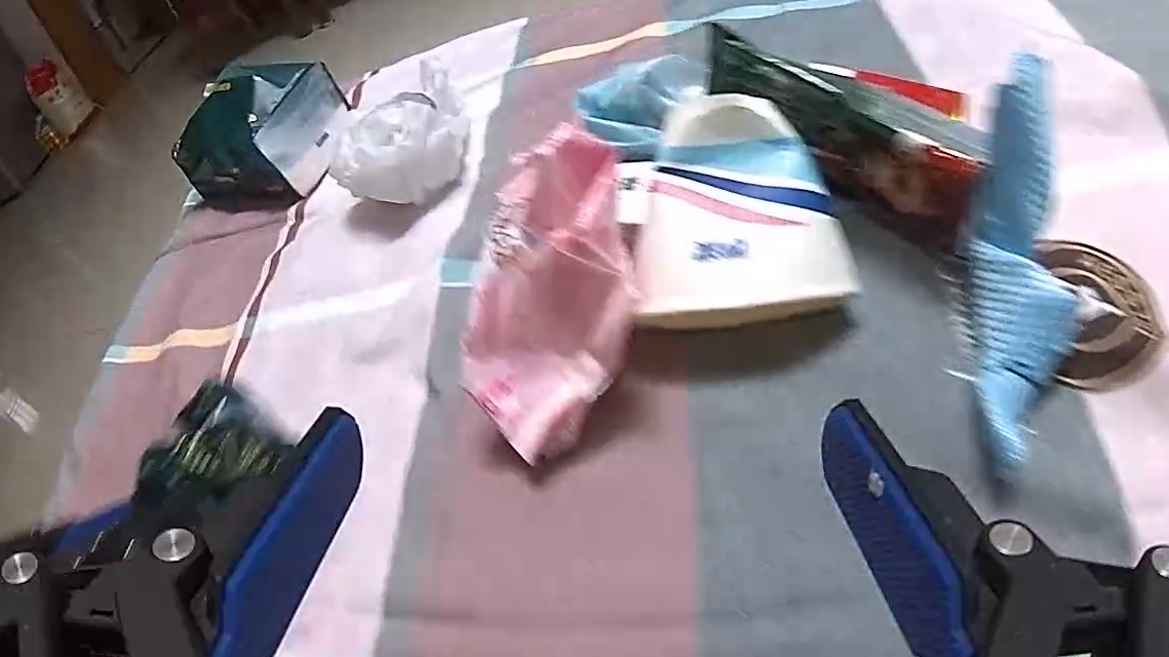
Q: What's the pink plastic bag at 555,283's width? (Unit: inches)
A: About 2.2 inches across.
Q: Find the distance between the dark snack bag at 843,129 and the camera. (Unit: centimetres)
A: Approximately 23.9 centimetres.
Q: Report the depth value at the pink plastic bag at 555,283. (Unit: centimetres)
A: Roughly 21.8 centimetres.
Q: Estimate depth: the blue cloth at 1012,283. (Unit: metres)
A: It's 0.189 metres away.
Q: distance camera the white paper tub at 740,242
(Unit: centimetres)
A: Around 23.2 centimetres.
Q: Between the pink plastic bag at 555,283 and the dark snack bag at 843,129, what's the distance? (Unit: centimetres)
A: Estimated: 13.0 centimetres.
